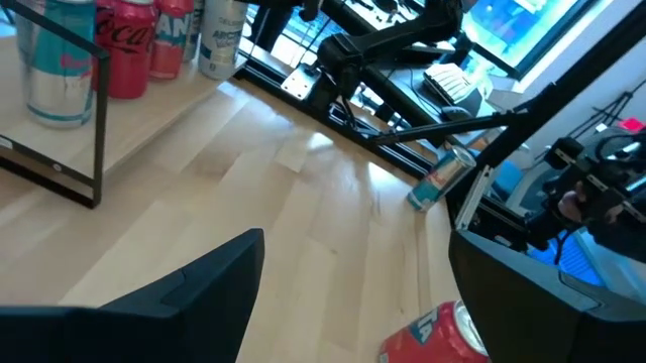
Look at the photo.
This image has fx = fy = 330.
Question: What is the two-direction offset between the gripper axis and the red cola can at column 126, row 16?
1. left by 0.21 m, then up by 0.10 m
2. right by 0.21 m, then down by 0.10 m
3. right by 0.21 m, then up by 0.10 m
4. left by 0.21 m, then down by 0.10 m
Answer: 1

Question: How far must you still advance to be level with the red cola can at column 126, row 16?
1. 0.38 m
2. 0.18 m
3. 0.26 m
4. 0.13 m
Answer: 3

